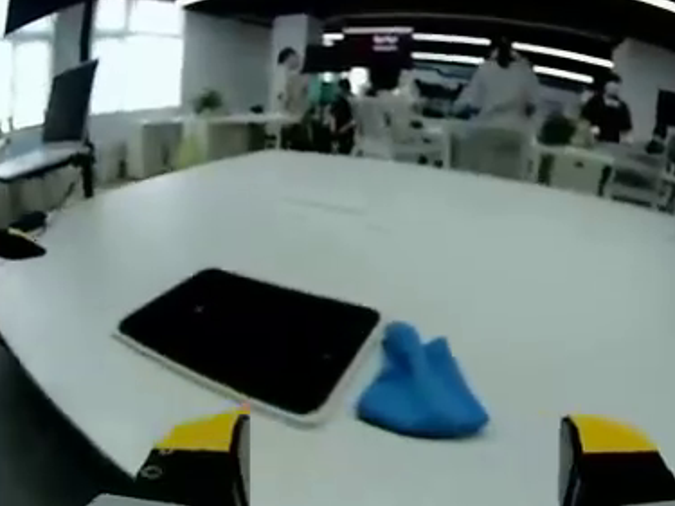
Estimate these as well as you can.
The distance between the lens and the spot at pixel (x=222, y=162) is 1153 mm.
The distance between the lens and the spot at pixel (x=654, y=407) is 217 mm.
The distance between the lens and the spot at pixel (x=119, y=40) is 4024 mm.
The distance between the lens and the spot at pixel (x=152, y=195) is 787 mm.
